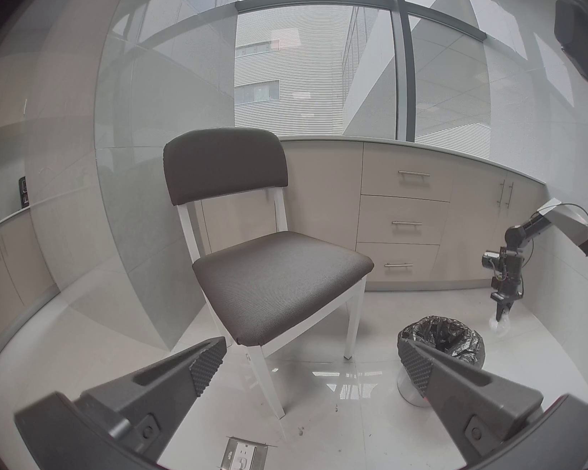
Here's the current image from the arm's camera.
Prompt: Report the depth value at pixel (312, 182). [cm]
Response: Around 77.8 centimeters.

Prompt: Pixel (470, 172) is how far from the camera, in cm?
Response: Around 63.0 centimeters.

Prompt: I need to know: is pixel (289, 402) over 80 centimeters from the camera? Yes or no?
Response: No.

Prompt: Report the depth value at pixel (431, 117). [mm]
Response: Around 952 millimeters.

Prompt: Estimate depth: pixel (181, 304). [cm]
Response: Around 76.0 centimeters.

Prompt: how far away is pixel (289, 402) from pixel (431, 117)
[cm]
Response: Around 171.8 centimeters.

